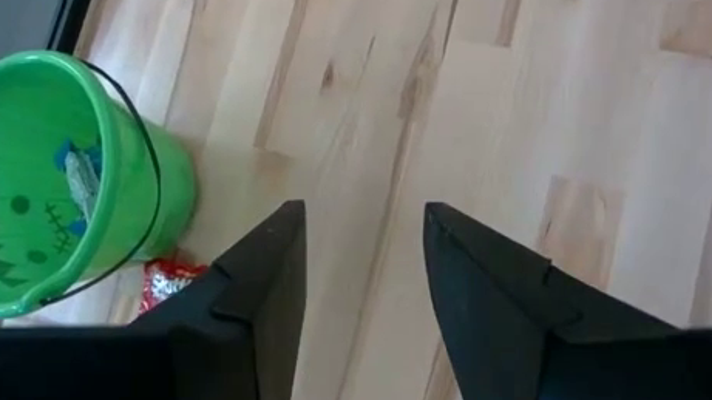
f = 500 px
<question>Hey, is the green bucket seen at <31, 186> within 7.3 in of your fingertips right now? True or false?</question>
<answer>false</answer>
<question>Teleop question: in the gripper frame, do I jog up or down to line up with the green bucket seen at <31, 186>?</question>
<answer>down</answer>
